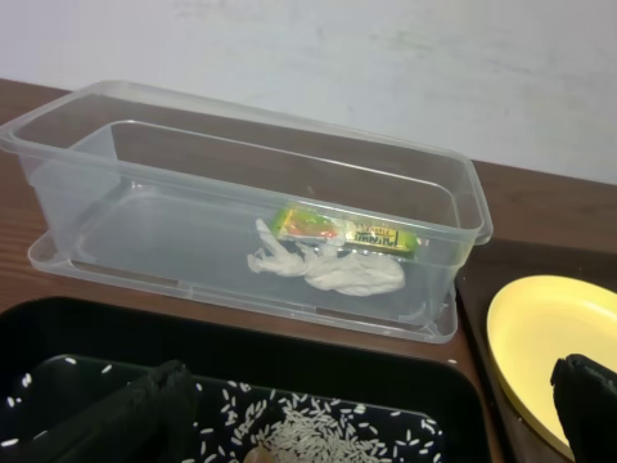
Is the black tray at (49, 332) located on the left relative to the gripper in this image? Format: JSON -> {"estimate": true}
